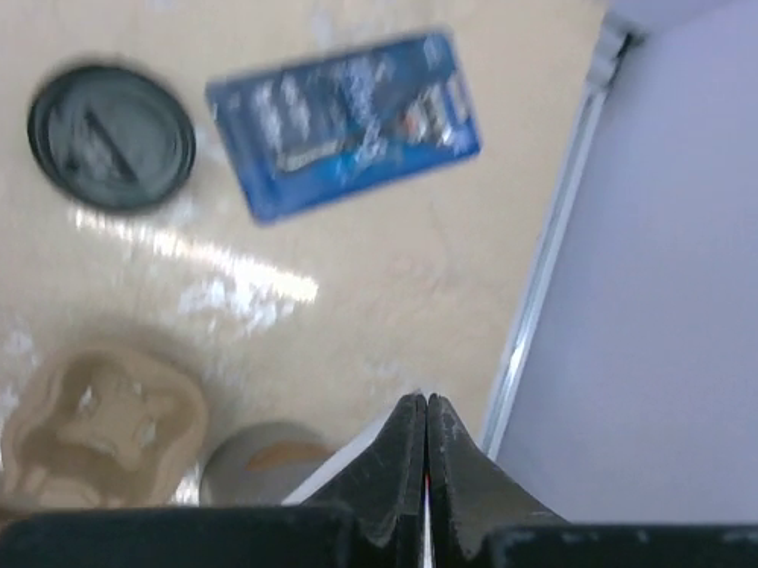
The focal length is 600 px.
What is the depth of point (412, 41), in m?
0.468
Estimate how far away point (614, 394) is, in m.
0.484
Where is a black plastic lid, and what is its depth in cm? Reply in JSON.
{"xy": [111, 135], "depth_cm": 37.3}
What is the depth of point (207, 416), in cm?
39.3
